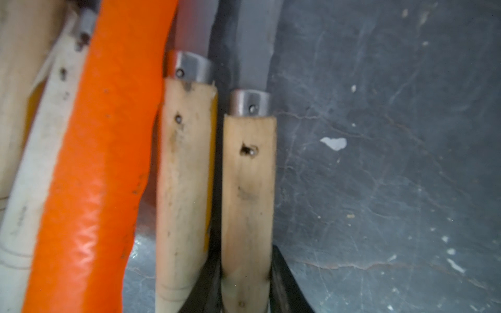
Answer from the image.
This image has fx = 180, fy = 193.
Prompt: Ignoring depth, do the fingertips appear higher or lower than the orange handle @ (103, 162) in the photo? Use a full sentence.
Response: The fingertips are lower in the photo.

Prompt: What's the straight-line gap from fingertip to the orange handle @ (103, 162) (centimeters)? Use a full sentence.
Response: Measured from the fingertips, the orange handle @ (103, 162) is 7.8 centimeters away.

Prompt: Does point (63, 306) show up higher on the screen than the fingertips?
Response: No.

